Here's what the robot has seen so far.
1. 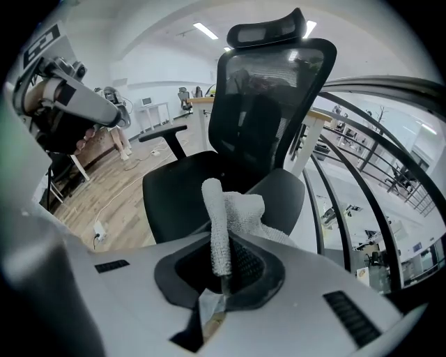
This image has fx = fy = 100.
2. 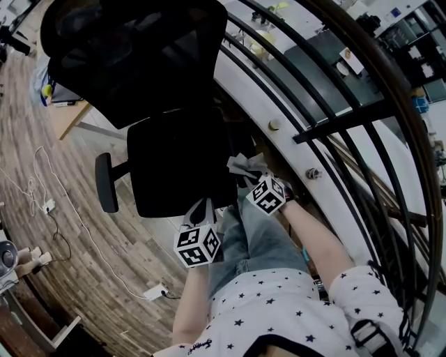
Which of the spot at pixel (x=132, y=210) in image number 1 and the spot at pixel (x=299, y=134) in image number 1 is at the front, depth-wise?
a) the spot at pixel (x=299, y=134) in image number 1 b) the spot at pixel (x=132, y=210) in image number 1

b

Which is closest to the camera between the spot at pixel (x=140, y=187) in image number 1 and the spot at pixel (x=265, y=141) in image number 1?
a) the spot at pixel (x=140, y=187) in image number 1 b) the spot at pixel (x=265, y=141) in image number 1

b

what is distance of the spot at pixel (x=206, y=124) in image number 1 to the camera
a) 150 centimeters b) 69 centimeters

b

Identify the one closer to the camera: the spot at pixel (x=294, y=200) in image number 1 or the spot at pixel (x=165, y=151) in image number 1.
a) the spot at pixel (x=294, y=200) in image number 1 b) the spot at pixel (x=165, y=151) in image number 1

a

